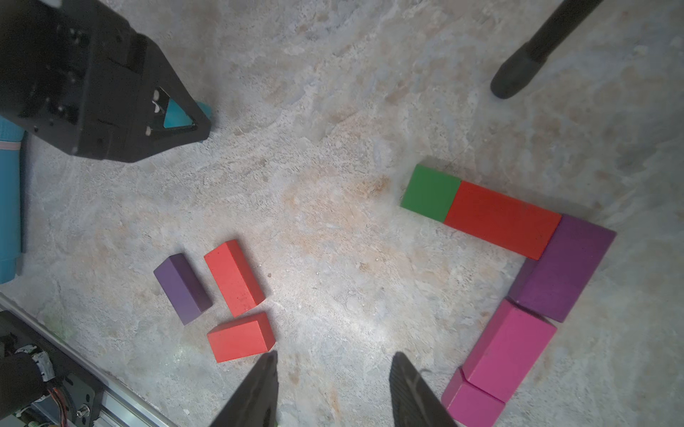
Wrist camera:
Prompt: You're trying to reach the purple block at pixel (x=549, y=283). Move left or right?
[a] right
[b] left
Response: a

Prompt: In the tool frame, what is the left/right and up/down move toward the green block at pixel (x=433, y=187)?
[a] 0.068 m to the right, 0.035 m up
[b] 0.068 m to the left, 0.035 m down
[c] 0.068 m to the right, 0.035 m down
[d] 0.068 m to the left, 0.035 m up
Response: a

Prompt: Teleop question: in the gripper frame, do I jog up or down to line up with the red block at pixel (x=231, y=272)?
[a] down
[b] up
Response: a

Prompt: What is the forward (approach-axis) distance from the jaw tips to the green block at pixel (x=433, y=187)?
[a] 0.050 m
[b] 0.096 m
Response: b

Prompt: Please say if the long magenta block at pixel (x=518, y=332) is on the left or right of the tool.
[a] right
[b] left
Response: a

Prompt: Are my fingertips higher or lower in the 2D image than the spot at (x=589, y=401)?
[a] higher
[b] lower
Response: a

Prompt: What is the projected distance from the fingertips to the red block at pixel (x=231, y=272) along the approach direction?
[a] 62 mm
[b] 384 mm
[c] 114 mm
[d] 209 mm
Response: c

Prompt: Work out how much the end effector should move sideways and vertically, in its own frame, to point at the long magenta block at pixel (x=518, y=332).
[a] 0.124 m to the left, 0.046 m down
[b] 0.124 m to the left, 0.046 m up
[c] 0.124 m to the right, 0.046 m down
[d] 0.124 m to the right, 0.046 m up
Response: c

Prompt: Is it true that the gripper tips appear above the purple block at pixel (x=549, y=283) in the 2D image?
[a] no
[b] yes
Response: a

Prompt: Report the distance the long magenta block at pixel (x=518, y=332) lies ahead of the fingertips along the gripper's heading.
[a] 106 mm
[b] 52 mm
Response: b

